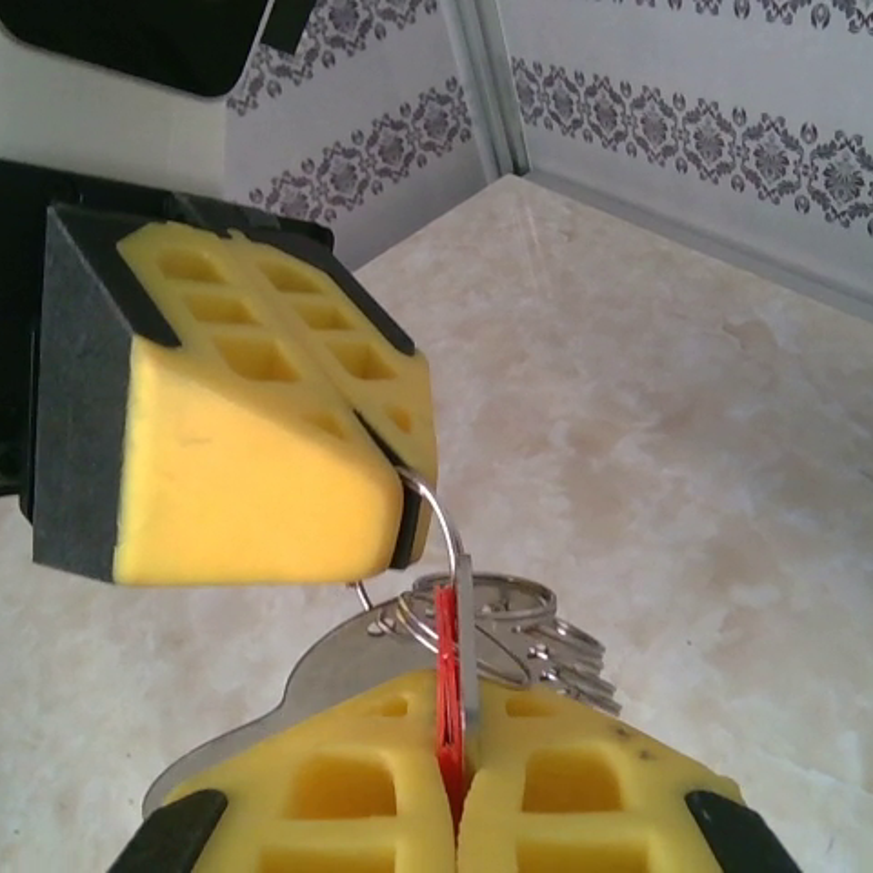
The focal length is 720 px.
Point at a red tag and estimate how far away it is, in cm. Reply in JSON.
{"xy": [448, 750], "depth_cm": 7.0}
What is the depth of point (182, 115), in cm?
13.9
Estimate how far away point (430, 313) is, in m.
0.648
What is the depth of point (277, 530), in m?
0.094
